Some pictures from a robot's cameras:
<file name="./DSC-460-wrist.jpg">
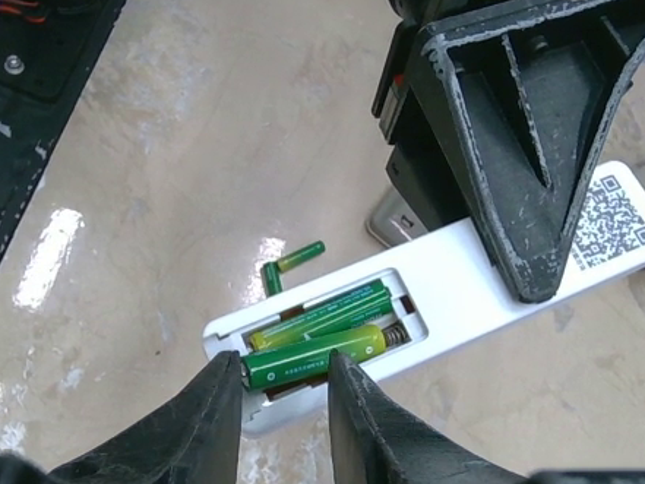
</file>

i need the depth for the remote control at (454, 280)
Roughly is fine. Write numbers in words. Seventeen centimetres.
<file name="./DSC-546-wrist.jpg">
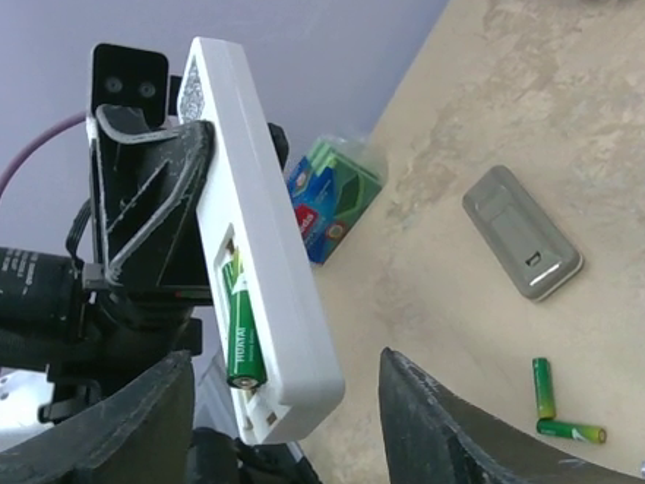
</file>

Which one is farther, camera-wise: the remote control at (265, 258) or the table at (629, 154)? The table.
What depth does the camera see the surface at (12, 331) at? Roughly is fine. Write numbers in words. Thirty centimetres.
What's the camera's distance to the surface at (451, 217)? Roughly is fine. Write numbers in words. Fifty-five centimetres.
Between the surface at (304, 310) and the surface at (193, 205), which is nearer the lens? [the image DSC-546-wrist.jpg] The surface at (304, 310).
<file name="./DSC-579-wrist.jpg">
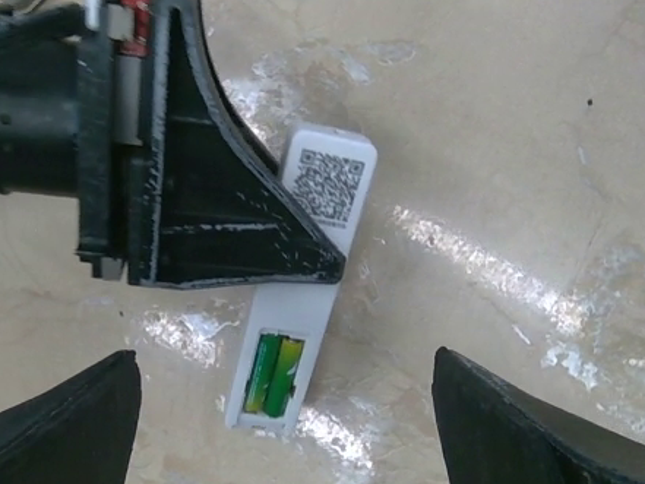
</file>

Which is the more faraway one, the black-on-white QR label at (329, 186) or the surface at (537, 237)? The surface at (537, 237).
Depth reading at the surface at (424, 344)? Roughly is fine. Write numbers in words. Thirty-one centimetres.
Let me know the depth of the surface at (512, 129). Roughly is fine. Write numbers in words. Thirty-two centimetres.
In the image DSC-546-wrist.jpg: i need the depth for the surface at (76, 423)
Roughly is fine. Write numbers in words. Nine centimetres.
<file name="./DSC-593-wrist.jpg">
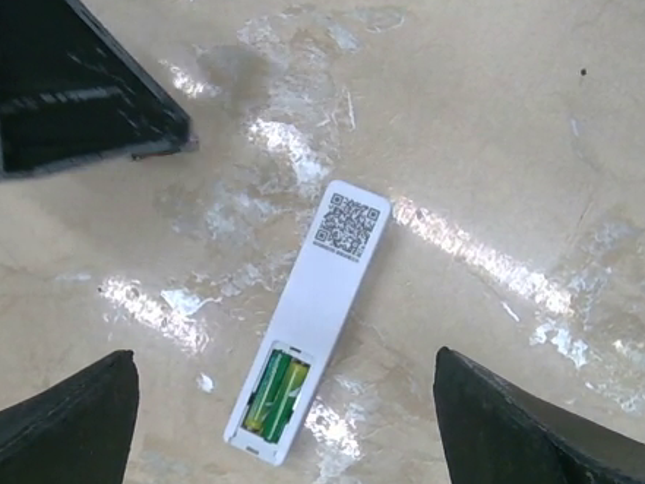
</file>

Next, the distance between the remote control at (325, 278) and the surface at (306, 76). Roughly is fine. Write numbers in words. Eleven centimetres.
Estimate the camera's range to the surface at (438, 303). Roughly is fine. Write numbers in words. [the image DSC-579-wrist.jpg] Thirty-one centimetres.
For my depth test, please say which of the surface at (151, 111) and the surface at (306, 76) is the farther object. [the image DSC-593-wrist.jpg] The surface at (306, 76).
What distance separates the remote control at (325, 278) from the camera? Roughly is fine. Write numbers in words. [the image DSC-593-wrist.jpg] Twenty-nine centimetres.
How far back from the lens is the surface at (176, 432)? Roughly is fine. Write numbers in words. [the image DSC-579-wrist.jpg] Thirty-three centimetres.
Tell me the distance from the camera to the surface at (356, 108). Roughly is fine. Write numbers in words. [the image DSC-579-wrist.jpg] Thirty-three centimetres.
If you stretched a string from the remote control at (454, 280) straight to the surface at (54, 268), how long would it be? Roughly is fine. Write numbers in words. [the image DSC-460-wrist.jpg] Thirty-one centimetres.
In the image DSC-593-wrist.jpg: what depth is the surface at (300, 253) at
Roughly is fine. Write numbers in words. Twenty-nine centimetres.
